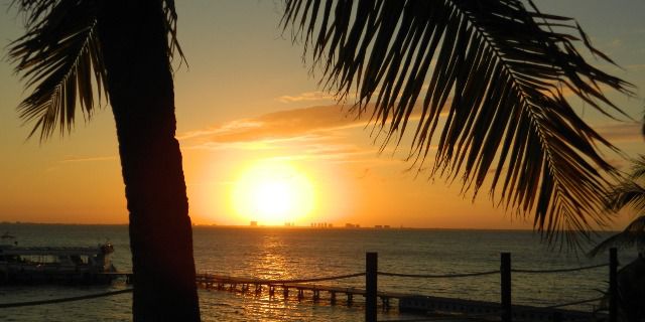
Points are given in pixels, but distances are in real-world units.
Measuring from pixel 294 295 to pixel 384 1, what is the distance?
55.4 meters

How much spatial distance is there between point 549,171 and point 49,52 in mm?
2261

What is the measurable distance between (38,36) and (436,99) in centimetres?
181

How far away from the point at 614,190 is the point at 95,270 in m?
63.7

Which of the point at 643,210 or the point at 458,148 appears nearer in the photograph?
the point at 458,148

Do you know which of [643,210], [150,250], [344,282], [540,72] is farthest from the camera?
[344,282]

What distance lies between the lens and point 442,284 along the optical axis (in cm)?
7000

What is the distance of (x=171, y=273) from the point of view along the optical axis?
2352mm

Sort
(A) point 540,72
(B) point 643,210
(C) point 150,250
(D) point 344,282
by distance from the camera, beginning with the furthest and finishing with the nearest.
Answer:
(D) point 344,282 > (B) point 643,210 > (C) point 150,250 > (A) point 540,72

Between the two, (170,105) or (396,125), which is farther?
(170,105)

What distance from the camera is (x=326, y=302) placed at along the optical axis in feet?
169

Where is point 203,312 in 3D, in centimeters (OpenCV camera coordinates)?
(-812, 1032, 4641)

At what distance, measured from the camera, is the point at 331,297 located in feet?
173

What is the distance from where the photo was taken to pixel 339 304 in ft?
164

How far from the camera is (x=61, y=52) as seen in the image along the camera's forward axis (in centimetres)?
324

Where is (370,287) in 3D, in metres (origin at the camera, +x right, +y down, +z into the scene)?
(0.38, 0.99, 5.36)

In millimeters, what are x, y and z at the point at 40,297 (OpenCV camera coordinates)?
(-22400, 10859, 54250)

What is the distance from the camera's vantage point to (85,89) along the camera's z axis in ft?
11.4

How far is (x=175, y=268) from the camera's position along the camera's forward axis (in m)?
2.36

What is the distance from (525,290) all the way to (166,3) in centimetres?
6617

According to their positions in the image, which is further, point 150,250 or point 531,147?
point 150,250

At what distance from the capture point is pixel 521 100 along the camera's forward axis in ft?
6.20

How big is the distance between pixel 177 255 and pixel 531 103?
4.19 ft
